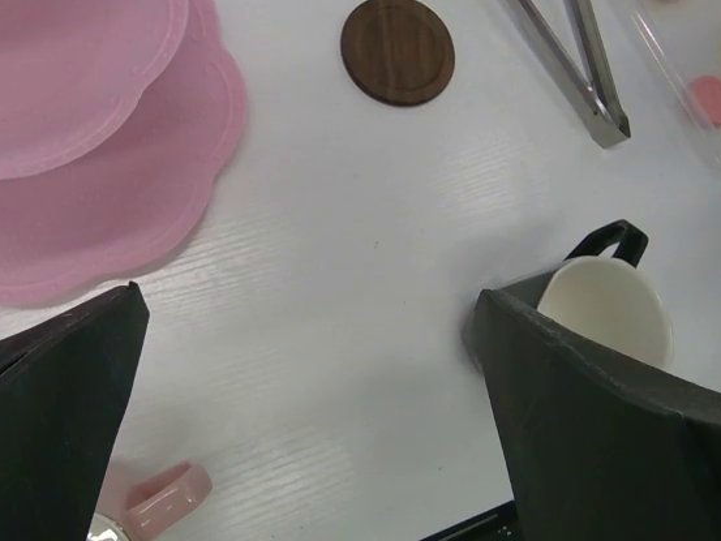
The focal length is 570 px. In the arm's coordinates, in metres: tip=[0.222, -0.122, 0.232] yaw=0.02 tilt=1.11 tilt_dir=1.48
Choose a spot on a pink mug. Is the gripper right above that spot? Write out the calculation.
Pink mug: at (144, 507)
Where the gripper would land: (251, 332)
Gap right in the picture ≈ -0.053 m
Gap up in the picture ≈ -0.083 m
Picture right, in the arm's axes = (cos(yaw), sin(yaw)) = (cos(0.02), sin(0.02)) = (1.000, 0.020)
Picture up, in the arm's axes = (-sin(yaw), cos(yaw)) = (-0.020, 1.000)
Move = gap right × picture right + gap up × picture up = -0.053 × (1.000, 0.020) + (-0.083) × (-0.020, 1.000) = (-0.051, -0.084) m
New position = tip + move = (0.222, -0.122) + (-0.051, -0.084) = (0.171, -0.206) m
Distance to move = √((-0.051)² + (-0.084)²) = 0.098 m
Lined up (within 0.02 m)? 0.098 ≥ 0.02, so no
